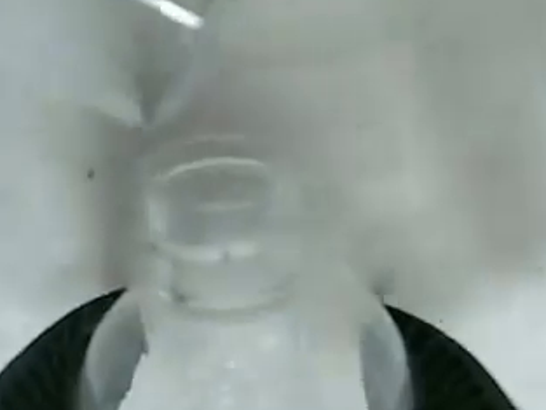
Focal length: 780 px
distance from camera to point (520, 255) = 5 in
point (232, 60) range from camera = 5 in
depth to point (487, 147) = 5 in
depth reading for point (25, 372) = 4 in
point (100, 145) camera depth = 5 in
point (171, 77) depth value = 5 in
